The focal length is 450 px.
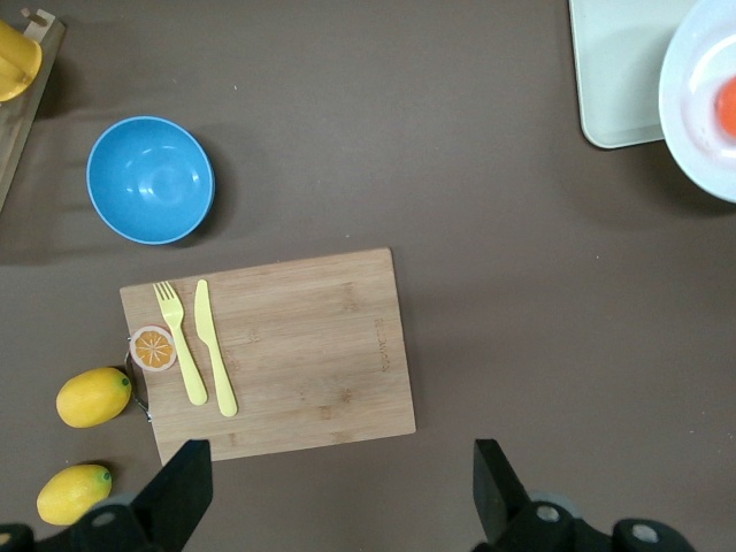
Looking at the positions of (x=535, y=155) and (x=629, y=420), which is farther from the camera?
(x=629, y=420)

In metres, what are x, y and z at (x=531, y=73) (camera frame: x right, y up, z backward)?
(0.186, 0.241, -0.513)

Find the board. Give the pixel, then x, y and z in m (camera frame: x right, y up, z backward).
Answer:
(299,357), at (-0.088, -0.093, -0.547)

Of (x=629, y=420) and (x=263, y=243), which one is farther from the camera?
(x=629, y=420)

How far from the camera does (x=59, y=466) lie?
576 mm

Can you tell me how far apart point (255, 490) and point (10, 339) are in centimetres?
36.1

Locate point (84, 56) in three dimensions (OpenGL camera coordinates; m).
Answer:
(-0.327, 0.256, -0.504)

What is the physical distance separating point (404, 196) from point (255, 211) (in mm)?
178

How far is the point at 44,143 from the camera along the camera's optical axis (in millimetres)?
517

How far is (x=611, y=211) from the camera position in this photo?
0.537 metres

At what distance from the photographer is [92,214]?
0.530 m

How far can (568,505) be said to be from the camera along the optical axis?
1.946ft

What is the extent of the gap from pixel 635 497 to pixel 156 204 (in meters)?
0.718

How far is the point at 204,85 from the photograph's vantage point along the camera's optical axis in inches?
20.08

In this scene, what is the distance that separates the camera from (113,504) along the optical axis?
111 mm

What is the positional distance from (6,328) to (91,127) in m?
0.272

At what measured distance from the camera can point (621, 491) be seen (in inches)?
23.29
